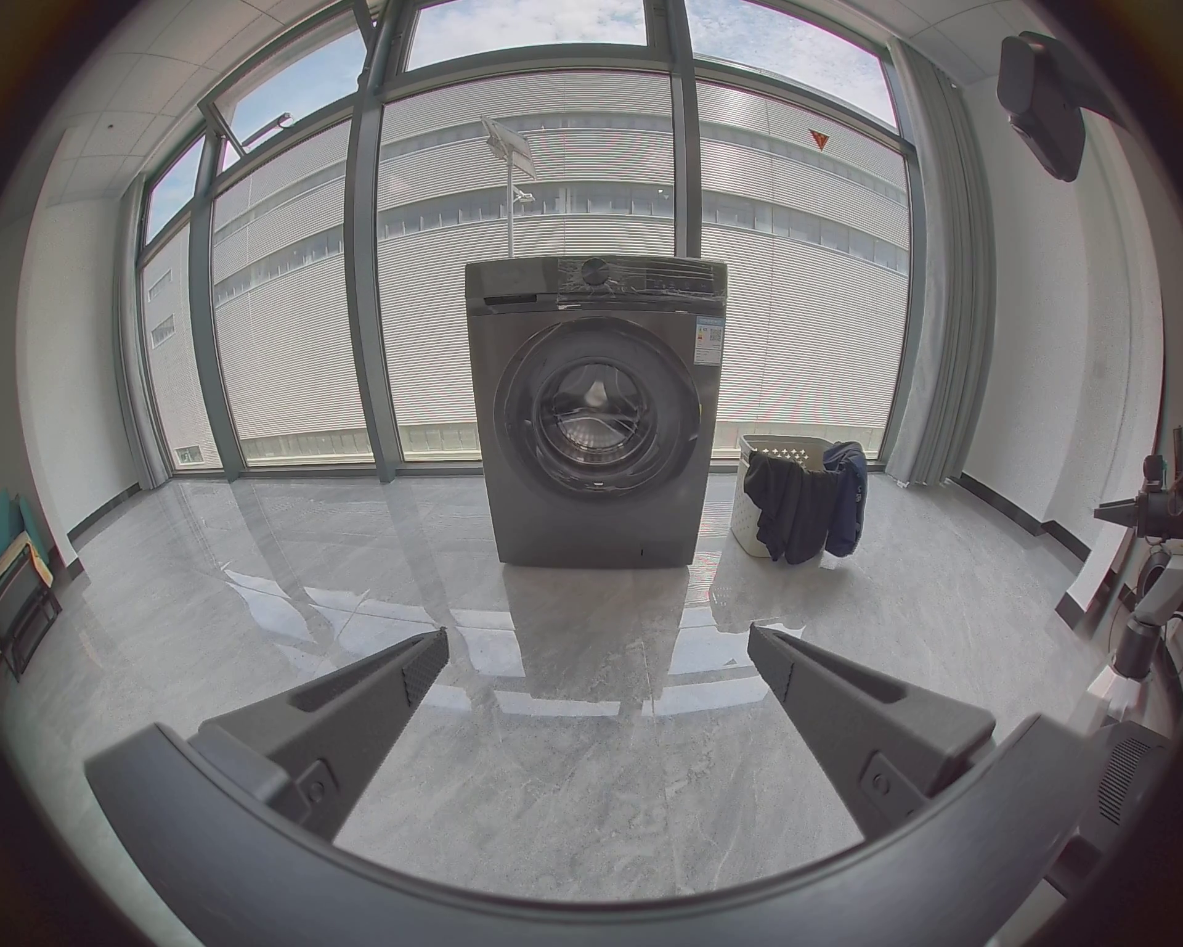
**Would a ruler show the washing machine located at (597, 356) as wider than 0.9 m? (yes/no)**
No

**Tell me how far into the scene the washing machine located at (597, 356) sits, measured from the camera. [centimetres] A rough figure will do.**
About 68 cm

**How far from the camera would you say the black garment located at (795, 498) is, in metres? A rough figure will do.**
About 0.82 m

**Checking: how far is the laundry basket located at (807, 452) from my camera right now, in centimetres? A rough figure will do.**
About 106 cm

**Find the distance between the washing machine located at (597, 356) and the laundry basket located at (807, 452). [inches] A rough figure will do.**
About 35 in

